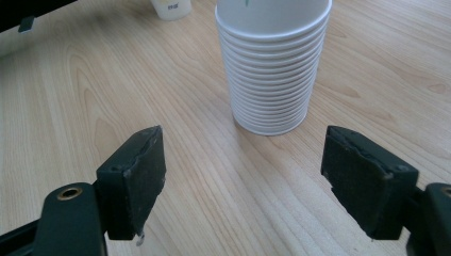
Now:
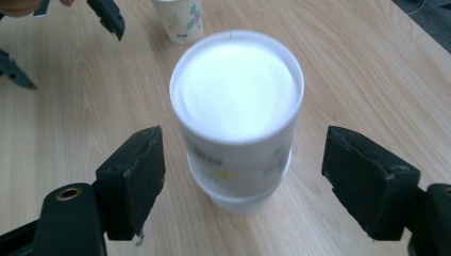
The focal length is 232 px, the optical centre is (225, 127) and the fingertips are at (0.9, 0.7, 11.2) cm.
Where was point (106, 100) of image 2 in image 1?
[106, 77]
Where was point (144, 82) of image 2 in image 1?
[144, 56]
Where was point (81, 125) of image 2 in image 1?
[81, 103]
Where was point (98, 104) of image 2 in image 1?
[97, 82]
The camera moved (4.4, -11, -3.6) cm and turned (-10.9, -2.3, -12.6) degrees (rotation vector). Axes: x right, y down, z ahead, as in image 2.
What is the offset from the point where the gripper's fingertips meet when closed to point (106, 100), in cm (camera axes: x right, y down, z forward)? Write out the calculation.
Match in image 1: (106, 77)
Lens distortion: small
With the camera's turn undone = (106, 77) rotated by (10.9, 2.3, 12.6) degrees = (129, 4)
Shift in y = 4 - 100 = -96 px
Pixels from centre = 4 - 127 = -123 px
Depth = (focal length * move down - pixels from centre * move ahead) / shift = (232 * (-11) - (-123) * (-3.6)) / (-96) = (-2552 - 442.8) / (-96) = -2994.8 / (-96) = 31.2 cm
Right of the camera = (x - centre x) * depth / focal length = (106 - 225) * 31.2 / 232 = -16.0 cm
Down from the camera = (y - centre y) * depth / focal length = (100 - 127) * 31.2 / 232 = -3.6 cm
From the fingertips = (right, down, depth) - fingertips = (-16.0, -3.6, 31.2) - (0.9, 0.7, 11.2) = (-16.9, -4.3, 20.0) cm
Between the fingers? no
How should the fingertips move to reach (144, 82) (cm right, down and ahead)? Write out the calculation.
Match in image 1: (144, 56)
Lens distortion: small
With the camera's turn undone = (144, 56) rotated by (10.9, 2.3, 12.6) degrees = (171, -11)
Shift in y = -11 - 82 = -93 px
Pixels from centre = -11 - 127 = -138 px
Depth = (focal length * move down - pixels from centre * move ahead) / shift = (232 * (-11) - (-138) * (-3.6)) / (-93) = (-2552 - 496.8) / (-93) = -3048.8 / (-93) = 32.8 cm
Right of the camera = (x - centre x) * depth / focal length = (144 - 225) * 32.8 / 232 = -11.5 cm
Down from the camera = (y - centre y) * depth / focal length = (82 - 127) * 32.8 / 232 = -6.4 cm
From the fingertips = (right, down, depth) - fingertips = (-11.5, -6.4, 32.8) - (0.9, 0.7, 11.2) = (-12.4, -7.1, 21.6) cm
Between the fingers? no
